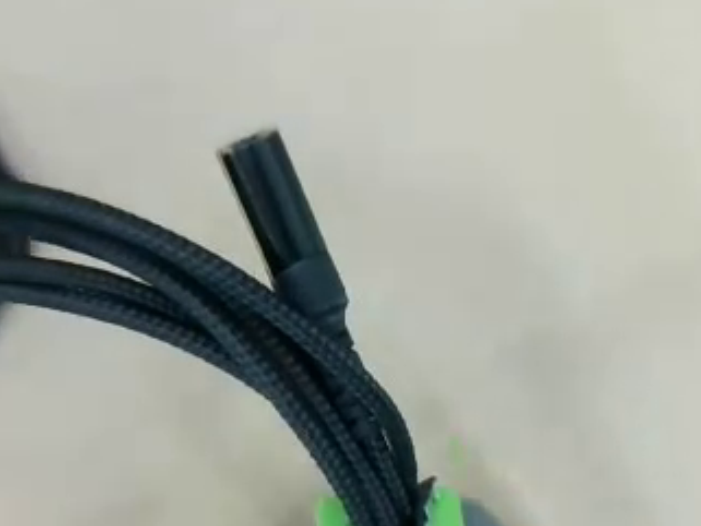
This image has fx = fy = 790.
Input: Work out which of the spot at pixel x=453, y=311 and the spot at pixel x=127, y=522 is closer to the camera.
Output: The spot at pixel x=453, y=311
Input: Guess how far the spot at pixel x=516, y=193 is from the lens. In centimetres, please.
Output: 33.2 centimeters
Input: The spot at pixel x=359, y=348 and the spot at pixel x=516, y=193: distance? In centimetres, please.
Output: 10.0 centimeters
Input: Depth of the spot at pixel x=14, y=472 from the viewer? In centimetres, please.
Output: 40.4 centimeters
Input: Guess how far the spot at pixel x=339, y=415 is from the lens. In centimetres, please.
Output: 13.3 centimeters
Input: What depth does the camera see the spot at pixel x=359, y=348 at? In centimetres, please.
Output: 36.0 centimeters
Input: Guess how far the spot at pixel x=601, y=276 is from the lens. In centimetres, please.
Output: 33.9 centimeters
